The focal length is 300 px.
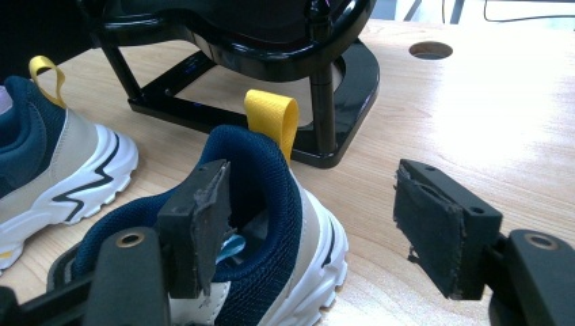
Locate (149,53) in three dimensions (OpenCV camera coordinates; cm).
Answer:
(-21.9, -17.6, 46.9)

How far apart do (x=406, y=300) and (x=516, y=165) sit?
14.3cm

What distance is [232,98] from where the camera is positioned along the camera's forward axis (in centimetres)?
34.1

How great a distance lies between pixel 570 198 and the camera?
0.197m

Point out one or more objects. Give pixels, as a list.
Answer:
- sneaker (263,204)

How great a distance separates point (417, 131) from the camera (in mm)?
263

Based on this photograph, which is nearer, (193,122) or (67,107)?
(67,107)

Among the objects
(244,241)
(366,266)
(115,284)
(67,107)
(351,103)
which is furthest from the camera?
(351,103)

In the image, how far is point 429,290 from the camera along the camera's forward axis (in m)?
0.169

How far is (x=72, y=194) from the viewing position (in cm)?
22.8

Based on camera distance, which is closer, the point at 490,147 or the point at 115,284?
the point at 115,284

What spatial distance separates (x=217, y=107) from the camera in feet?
1.019

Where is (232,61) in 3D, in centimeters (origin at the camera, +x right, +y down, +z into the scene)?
(-3.6, -6.8, 19.6)

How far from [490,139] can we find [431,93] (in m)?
0.078

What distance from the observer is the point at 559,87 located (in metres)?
0.278

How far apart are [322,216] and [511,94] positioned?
0.248 m

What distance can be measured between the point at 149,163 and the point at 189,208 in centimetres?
23.6

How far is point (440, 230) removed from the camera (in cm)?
7.6
